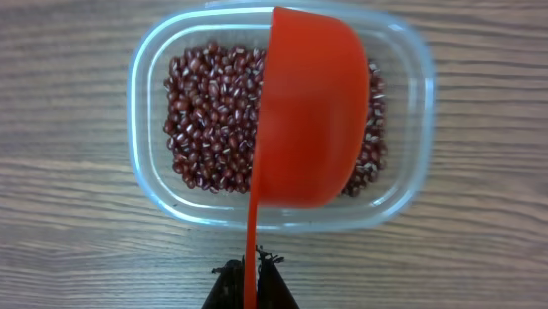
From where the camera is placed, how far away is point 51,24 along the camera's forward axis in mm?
222

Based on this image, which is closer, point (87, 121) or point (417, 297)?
point (87, 121)

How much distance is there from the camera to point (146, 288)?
0.833 ft

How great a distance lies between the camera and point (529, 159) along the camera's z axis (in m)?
0.25

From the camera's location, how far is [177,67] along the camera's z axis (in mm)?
179

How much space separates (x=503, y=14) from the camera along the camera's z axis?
237 millimetres

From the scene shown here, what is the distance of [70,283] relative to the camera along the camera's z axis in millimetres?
250

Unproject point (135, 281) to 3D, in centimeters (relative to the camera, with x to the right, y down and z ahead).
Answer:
(-11.2, 10.3, 25.3)

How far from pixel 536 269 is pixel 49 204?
39.0 centimetres

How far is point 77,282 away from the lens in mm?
250

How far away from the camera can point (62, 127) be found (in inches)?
9.15

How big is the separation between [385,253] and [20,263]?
293 mm

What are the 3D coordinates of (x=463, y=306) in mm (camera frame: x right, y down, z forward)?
(155, 124, 268)

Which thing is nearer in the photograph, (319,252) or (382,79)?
(382,79)

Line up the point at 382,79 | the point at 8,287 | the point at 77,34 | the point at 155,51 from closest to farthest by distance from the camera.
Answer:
the point at 155,51
the point at 382,79
the point at 77,34
the point at 8,287

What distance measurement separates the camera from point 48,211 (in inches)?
9.49

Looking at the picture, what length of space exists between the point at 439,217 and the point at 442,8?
0.15 meters

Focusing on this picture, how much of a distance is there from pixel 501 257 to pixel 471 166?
0.08 m

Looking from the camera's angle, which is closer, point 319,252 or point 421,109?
point 421,109

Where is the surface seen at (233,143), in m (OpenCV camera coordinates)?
(-0.025, -0.007, 0.196)

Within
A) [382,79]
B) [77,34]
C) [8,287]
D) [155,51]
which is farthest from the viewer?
[8,287]

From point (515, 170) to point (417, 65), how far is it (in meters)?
0.15

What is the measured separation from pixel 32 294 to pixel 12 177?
9.8cm
